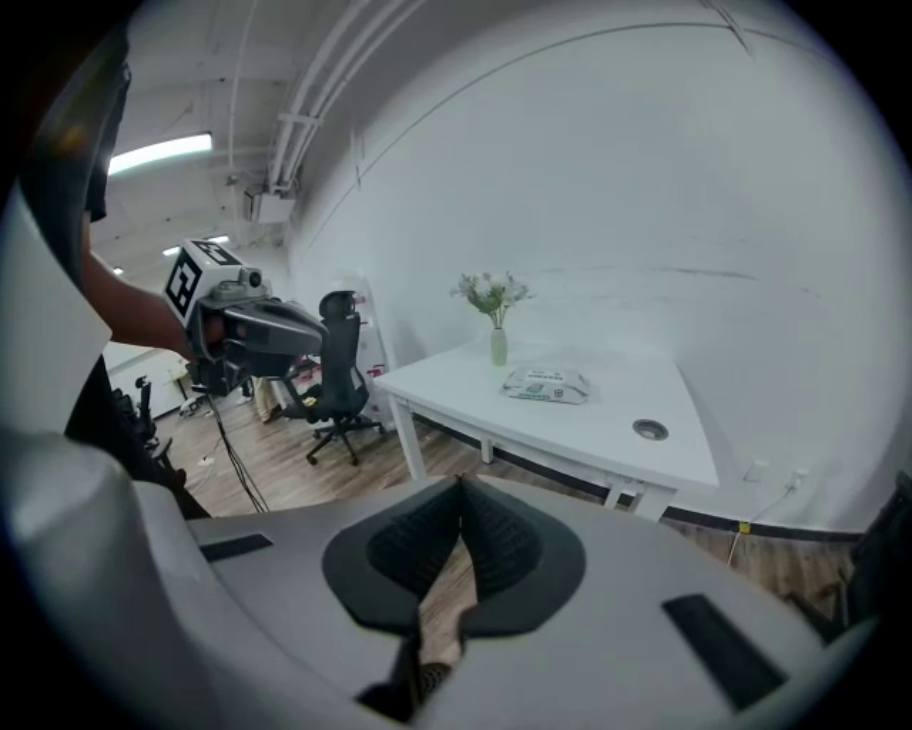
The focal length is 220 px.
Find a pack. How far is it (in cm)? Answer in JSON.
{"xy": [547, 384], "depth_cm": 50.4}
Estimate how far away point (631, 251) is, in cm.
63.9
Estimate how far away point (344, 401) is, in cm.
150.0
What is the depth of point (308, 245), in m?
3.033
